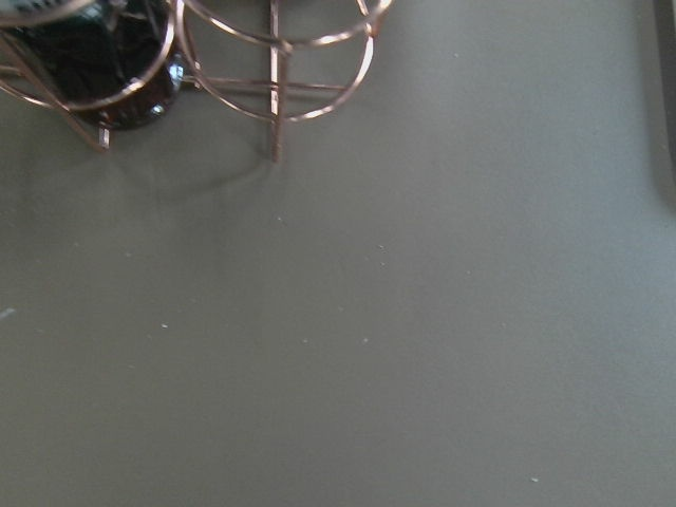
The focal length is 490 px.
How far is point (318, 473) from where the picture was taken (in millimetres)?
273

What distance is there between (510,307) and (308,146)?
0.157 m

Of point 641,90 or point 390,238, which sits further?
point 641,90

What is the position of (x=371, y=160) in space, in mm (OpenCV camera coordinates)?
(20, -59, 301)

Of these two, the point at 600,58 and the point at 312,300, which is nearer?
the point at 312,300

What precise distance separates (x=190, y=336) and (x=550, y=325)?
0.215m

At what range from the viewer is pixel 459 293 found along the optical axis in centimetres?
29.8

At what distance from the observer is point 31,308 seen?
0.265m

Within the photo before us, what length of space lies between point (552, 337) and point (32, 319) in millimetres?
300

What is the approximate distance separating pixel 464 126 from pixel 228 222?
0.159m

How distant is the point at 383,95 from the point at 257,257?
5.06 inches

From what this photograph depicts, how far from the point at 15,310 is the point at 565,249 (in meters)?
0.323

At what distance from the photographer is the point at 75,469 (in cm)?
25.8

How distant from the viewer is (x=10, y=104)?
0.904 ft

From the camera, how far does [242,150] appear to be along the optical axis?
0.291 meters

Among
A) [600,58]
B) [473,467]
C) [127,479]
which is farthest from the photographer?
[600,58]

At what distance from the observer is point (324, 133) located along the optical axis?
0.299m

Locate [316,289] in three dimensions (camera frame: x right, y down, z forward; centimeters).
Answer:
(-1.3, 2.0, 28.6)

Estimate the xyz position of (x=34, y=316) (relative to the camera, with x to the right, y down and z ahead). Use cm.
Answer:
(-16.4, 3.2, 26.4)

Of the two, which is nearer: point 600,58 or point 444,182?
point 444,182

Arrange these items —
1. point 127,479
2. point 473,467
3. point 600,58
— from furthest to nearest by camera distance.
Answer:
point 600,58
point 473,467
point 127,479

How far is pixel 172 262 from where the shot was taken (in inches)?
10.93

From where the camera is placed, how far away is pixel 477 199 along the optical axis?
307 millimetres
